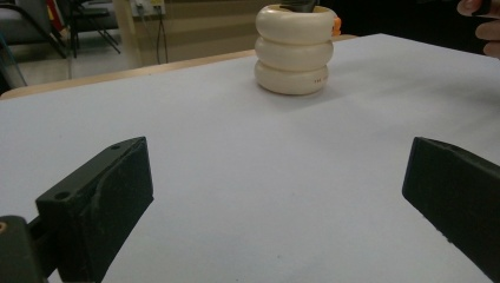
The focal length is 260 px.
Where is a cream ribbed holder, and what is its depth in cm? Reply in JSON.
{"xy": [294, 46], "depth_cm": 30.2}
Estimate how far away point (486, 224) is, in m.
0.07
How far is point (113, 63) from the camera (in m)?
2.60
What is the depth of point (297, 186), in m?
0.20
